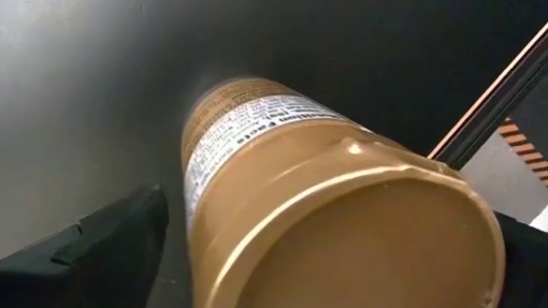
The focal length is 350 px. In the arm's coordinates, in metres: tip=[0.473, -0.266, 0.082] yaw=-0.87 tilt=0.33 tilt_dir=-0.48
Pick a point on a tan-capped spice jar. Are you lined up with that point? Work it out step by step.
Tan-capped spice jar: pixel (334, 207)
Going straight down, the gripper lands at: (282, 196)
Gap right in the image: about -0.012 m (measured parallel to the ground, though from here the point appears right of the landing spot)
Gap up in the image: about 0.019 m (measured parallel to the ground, though from here the point appears below the landing spot)
Image right, in the arm's axes = (cos(yaw), sin(yaw)) = (cos(-0.87), sin(-0.87)) = (0.645, -0.764)
Image up, in the arm's axes = (-sin(yaw), cos(yaw)) = (0.764, 0.645)
Move = gap right * image right + gap up * image up = -0.012 * (0.645, -0.764) + 0.019 * (0.764, 0.645) = (0.007, 0.021) m
Goal = tip + move = (0.473, -0.266) + (0.007, 0.021) = (0.480, -0.245) m
Distance to move = sqrt(0.007^2 + 0.021^2) = 0.022 m
Lined up (within 0.02 m)? 0.022 >= 0.02, so no
